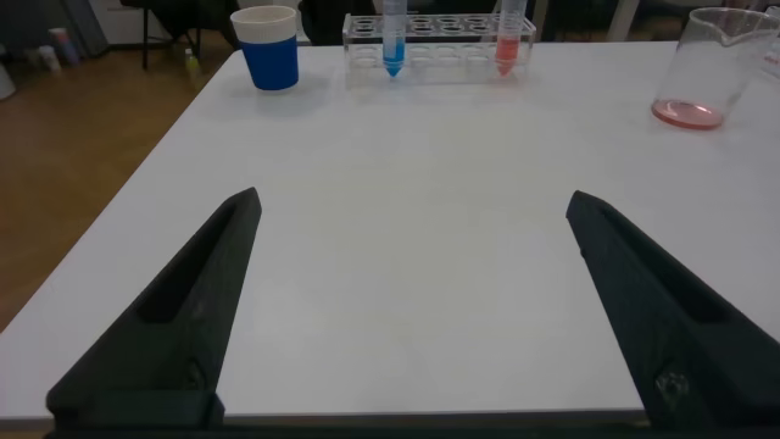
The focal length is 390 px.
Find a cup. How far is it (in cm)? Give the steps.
Pixel: (263, 23)
Edges: (241, 48), (296, 47)
Apparent size = sqrt((296 - 241)**2 + (48 - 47)**2) = 55 px
True size ~ 6.5 cm
Depth = focal length * true size / apparent size = 390 * 6.5 / 55 = 46.1 cm
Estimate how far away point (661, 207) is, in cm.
33.7
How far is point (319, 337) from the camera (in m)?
0.249
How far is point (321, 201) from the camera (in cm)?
34.8
